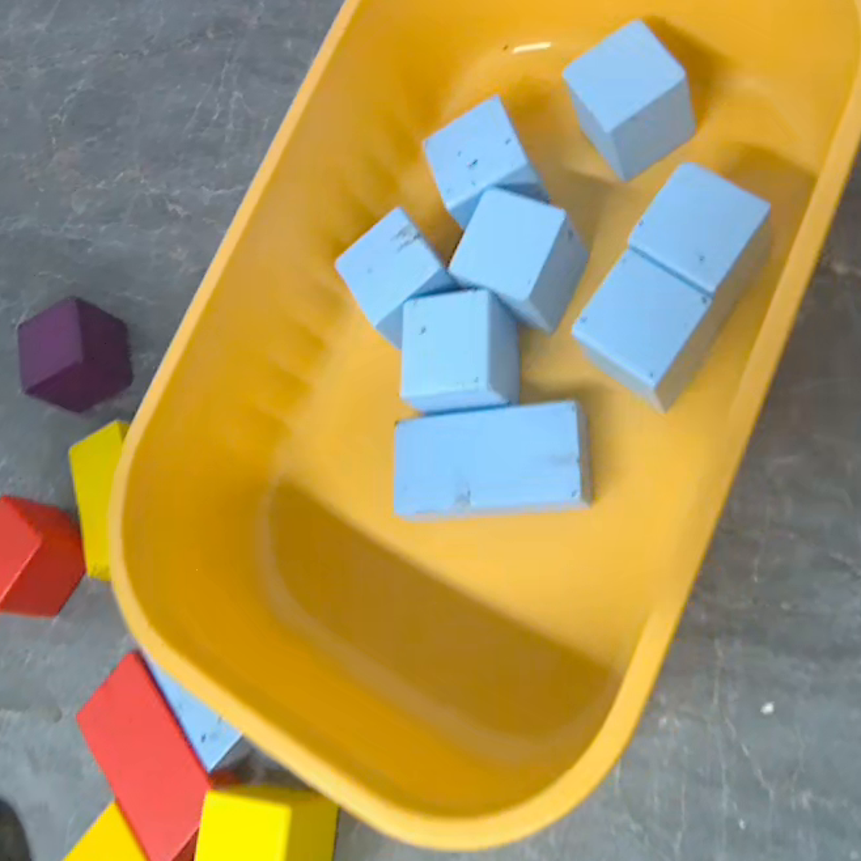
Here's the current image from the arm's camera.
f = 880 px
The segment joining the light-blue block at (482,462) and the yellow tub at (439,658) has a length of 0.06 m.
The span of the light-blue block at (482,462) along its longest direction is 0.06 m.
